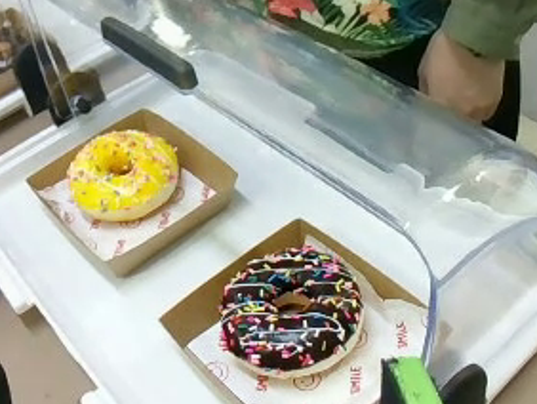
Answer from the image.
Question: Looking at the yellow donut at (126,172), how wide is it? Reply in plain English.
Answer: The yellow donut at (126,172) measures 9.3 centimeters across.

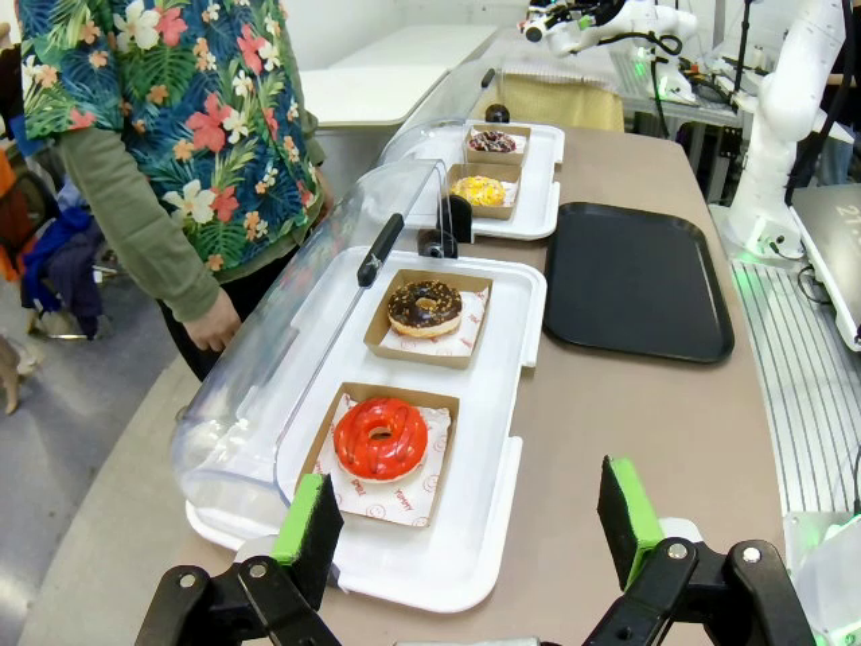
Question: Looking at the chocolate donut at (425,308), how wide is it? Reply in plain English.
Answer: The chocolate donut at (425,308) measures 9.1 centimeters across.

